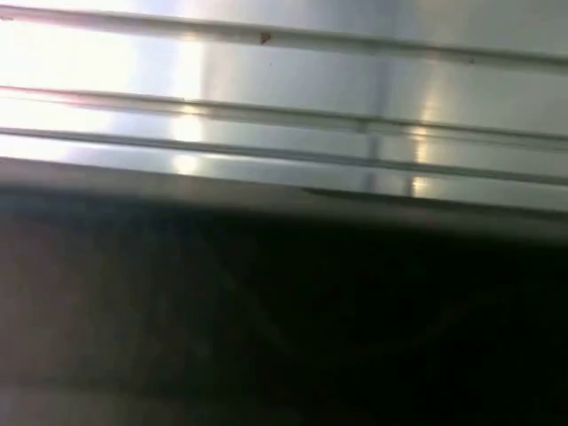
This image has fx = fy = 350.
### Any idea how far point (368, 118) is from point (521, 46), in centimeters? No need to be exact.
approx. 9 centimeters

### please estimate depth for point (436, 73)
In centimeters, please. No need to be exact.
approx. 19 centimeters

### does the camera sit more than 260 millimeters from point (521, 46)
no

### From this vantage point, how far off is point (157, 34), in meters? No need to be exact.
approx. 0.18 meters

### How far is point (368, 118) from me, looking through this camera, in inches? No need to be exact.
approx. 8 inches

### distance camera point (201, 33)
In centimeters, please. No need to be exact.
approx. 18 centimeters

